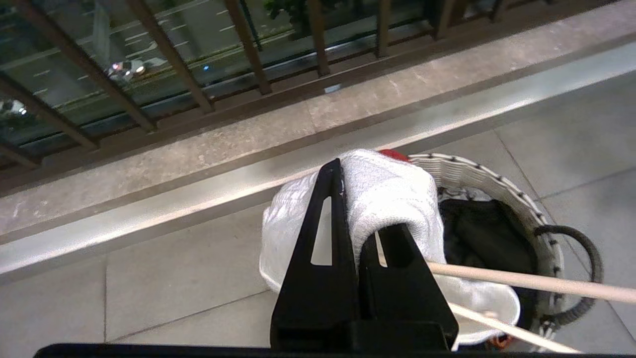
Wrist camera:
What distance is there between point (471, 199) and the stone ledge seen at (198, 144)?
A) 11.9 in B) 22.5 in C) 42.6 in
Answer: B
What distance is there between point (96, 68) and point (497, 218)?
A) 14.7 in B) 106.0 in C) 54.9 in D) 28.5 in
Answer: D
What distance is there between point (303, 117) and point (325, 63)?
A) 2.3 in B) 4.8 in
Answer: B
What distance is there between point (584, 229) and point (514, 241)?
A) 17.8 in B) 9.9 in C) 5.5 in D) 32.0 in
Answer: A
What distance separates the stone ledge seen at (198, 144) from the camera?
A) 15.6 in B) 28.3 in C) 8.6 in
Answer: B
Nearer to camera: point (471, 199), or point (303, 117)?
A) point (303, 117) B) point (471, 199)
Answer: B
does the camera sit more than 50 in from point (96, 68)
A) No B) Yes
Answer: A
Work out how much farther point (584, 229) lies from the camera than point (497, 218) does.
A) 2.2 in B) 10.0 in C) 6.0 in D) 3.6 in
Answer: B
